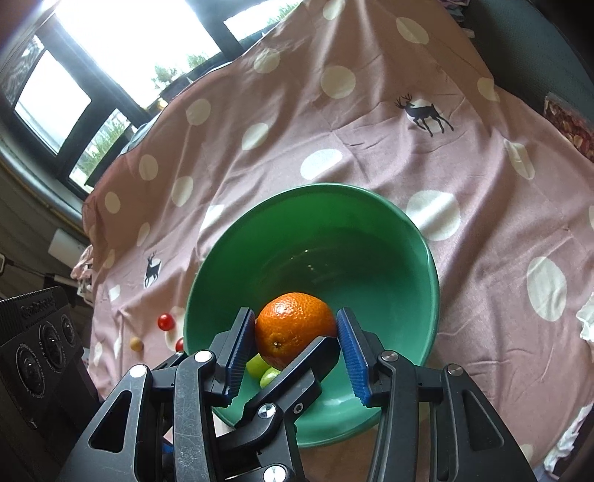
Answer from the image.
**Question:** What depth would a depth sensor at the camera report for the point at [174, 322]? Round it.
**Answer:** From the viewpoint of this photo, the point at [174, 322] is 31 cm away.

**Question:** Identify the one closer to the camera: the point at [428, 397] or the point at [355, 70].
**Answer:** Depth-wise, of the point at [428, 397] and the point at [355, 70], the nearer is the point at [428, 397].

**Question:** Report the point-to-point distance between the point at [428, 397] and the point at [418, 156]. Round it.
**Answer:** The distance from the point at [428, 397] to the point at [418, 156] is 29 cm.

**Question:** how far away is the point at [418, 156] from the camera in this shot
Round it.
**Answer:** As far as I can tell, the point at [418, 156] is 25 cm from the camera.

